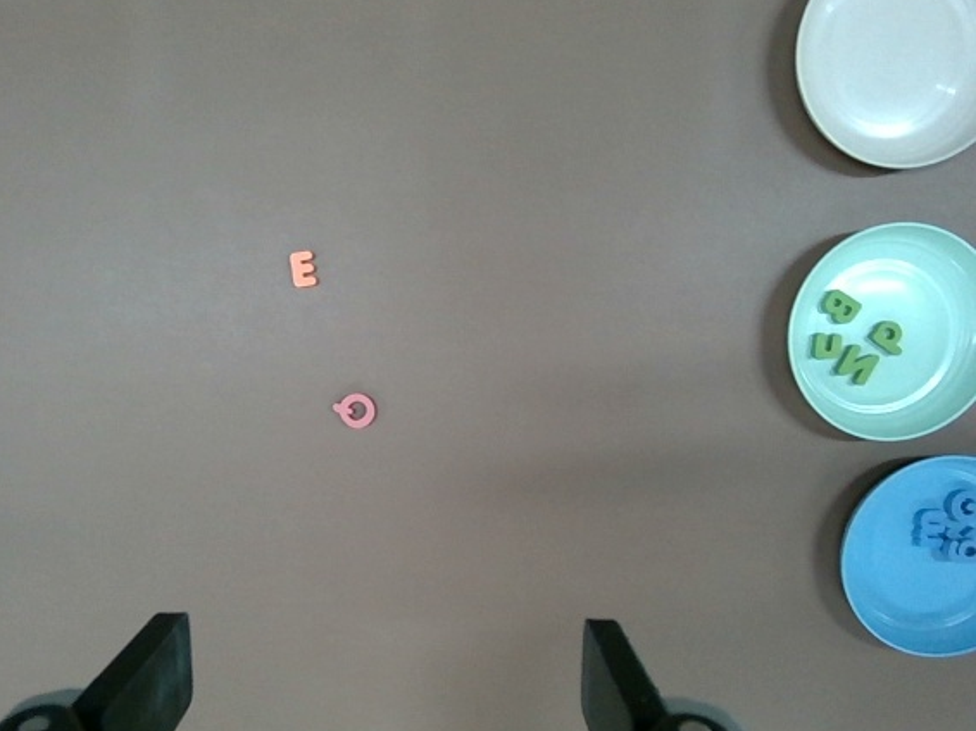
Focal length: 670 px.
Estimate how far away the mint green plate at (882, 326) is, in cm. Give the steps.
Real size ≈ 19.6 cm
Edges: (882, 226), (882, 440)
Apparent size = 440 − 226 = 214 px
Depth = focal length × real size / apparent size = 670 × 19.6 / 214 = 61.4 cm
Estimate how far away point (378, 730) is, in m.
0.671
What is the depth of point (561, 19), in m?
0.595
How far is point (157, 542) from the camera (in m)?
0.648
